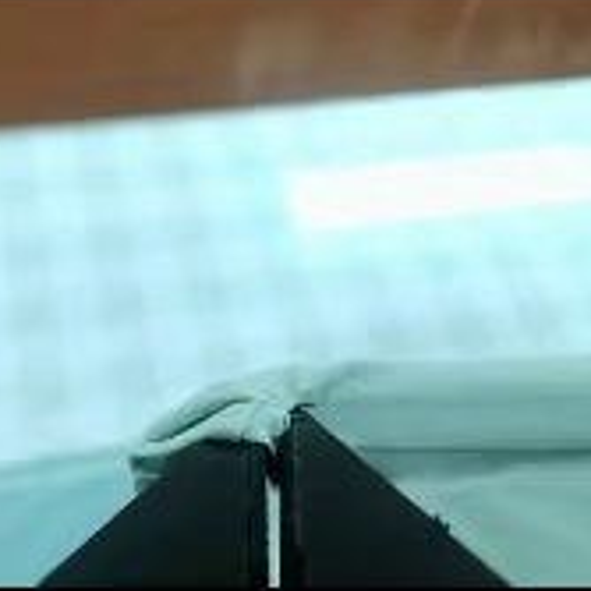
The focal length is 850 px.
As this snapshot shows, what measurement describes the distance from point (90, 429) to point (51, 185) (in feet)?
0.879

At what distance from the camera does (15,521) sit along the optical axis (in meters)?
0.633

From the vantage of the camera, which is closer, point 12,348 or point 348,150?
point 12,348

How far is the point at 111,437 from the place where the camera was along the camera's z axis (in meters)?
0.682

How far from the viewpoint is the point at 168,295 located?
0.769m

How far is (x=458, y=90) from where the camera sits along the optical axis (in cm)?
99.6

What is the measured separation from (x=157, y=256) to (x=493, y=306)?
0.321 meters

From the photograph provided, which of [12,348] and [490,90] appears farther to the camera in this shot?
[490,90]

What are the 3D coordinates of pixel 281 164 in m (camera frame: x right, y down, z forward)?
(-0.015, -0.135, 0.880)

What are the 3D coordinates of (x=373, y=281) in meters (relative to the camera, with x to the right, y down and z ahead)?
(0.074, -0.013, 0.810)

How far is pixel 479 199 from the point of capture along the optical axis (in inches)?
34.92

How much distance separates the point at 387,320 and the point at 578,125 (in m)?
0.368

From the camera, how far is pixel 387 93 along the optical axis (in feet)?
3.199

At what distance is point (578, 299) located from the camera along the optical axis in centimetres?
83.0

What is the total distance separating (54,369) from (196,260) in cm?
16.9

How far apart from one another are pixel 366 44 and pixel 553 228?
325 mm

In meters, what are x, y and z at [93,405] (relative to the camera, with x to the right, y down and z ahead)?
(-0.166, 0.090, 0.696)

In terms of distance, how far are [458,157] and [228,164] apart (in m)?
0.249

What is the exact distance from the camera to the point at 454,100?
97.0cm

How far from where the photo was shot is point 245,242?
81.6cm
